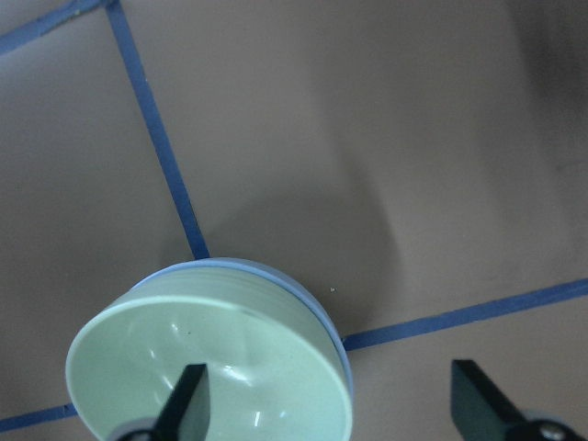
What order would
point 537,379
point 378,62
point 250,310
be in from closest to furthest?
point 250,310 < point 378,62 < point 537,379

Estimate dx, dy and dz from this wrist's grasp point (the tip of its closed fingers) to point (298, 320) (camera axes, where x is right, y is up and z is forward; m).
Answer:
(-0.011, 0.013, 0.032)

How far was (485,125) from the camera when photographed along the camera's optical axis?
22.7 cm

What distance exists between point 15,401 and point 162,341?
0.16 metres

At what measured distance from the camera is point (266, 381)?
0.25m

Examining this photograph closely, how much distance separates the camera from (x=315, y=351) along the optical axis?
7.16 inches

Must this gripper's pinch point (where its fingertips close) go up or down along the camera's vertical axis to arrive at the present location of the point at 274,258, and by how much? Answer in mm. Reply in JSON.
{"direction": "up", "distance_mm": 34}

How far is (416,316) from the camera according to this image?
0.25 m

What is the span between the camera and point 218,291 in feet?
0.61

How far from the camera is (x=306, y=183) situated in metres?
0.25

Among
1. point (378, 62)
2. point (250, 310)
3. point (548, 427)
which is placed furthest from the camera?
point (378, 62)

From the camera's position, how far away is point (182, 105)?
249 millimetres

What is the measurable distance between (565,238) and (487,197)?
0.05m

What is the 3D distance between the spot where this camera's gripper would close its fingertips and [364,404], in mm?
128

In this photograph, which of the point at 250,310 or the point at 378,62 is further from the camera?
the point at 378,62

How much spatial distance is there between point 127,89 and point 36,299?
0.517 ft

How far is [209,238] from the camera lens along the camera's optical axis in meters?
0.26

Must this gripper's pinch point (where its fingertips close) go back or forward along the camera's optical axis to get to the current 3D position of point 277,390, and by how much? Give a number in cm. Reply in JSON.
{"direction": "forward", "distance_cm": 8.7}

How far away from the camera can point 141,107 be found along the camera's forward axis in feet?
0.83

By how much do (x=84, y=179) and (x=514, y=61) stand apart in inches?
10.08

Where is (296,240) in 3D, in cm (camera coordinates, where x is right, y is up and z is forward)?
(0.0, -1.2, 25.5)

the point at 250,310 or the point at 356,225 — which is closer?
the point at 250,310

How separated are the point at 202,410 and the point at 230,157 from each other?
0.15 metres

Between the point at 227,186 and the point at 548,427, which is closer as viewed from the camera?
the point at 548,427

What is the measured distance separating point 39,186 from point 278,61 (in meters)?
0.17

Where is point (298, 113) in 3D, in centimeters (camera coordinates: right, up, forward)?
(0.1, 6.0, 24.0)

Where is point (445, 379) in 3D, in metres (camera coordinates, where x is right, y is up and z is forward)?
(0.090, -0.097, 0.259)
